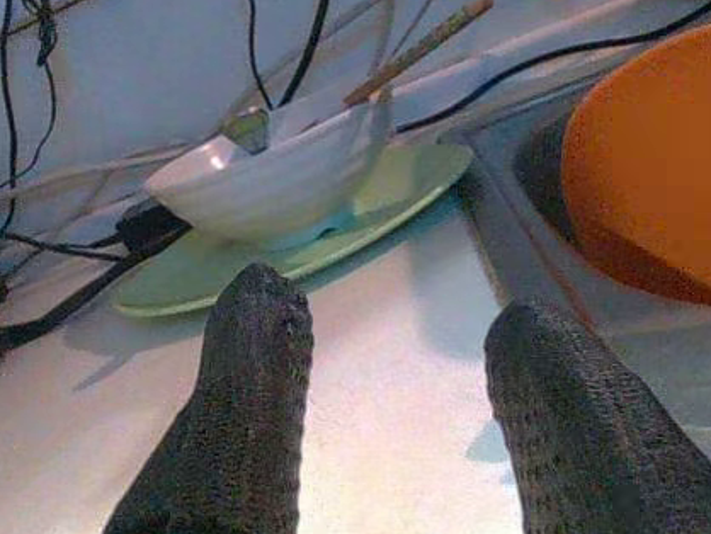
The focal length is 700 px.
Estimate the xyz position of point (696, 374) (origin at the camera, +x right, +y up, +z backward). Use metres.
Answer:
(0.088, -0.028, -0.175)

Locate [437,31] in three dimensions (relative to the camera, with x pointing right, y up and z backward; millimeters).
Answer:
(37, 107, -315)

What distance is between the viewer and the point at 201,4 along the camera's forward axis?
1.732 ft

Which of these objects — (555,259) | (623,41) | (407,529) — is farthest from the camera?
(623,41)

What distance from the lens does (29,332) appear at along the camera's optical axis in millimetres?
452

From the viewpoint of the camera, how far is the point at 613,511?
6.2 centimetres

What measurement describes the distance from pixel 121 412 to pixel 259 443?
10.11 inches

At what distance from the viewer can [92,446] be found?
0.924 feet

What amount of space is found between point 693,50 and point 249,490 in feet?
0.859

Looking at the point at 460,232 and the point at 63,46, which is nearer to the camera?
the point at 460,232

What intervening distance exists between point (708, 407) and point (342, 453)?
0.104 meters

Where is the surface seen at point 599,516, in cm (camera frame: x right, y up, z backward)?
(2.3, -2.4, -6.4)

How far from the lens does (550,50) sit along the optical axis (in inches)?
21.32

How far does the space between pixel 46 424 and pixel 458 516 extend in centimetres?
23.3

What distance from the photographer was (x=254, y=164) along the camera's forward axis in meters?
0.337

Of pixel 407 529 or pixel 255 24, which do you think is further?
pixel 255 24

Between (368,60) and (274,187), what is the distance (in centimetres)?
23.6

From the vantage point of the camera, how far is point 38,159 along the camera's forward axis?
58.0cm

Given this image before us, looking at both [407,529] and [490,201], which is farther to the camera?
[490,201]

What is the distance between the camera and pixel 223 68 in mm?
546

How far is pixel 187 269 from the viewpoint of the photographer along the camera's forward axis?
418 mm

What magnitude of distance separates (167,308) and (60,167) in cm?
29.1

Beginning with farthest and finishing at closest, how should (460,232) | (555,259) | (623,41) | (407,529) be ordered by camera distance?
(623,41) > (460,232) > (555,259) > (407,529)
